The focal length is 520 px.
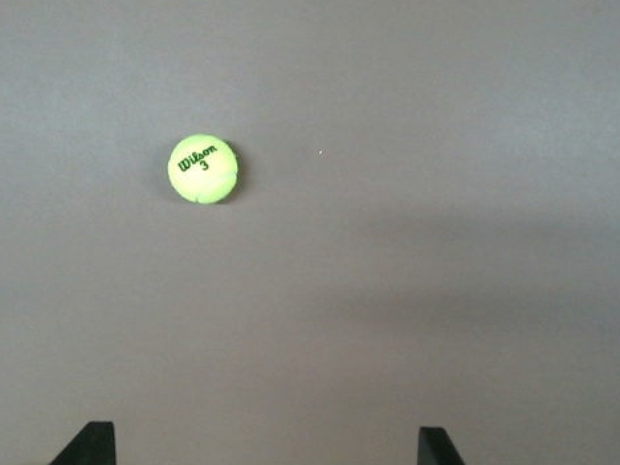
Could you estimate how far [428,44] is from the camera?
1.801 ft

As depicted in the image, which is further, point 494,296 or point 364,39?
point 494,296

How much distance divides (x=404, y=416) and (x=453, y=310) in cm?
14.0

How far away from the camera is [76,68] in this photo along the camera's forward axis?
539 mm

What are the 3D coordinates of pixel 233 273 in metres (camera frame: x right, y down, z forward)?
(-0.085, 0.046, 0.571)

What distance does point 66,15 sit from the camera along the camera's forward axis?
532mm

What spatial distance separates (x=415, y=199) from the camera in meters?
0.568

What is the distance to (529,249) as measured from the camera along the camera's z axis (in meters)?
0.580

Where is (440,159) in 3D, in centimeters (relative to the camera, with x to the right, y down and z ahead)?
(14.1, -7.8, 56.4)

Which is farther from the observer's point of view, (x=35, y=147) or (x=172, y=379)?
(x=172, y=379)

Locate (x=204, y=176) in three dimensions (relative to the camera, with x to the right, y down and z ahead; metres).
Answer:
(-0.102, -0.053, 0.499)

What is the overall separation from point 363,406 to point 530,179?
319mm

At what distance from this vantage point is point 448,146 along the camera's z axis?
0.563m

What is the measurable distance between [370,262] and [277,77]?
223mm

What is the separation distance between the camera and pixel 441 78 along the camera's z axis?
1.816 feet

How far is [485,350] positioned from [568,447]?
16.7cm

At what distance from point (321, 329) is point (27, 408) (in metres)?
0.359

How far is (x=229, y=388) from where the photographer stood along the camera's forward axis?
0.588 metres

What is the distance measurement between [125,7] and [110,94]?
0.089 meters

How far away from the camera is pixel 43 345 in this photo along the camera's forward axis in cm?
57.4
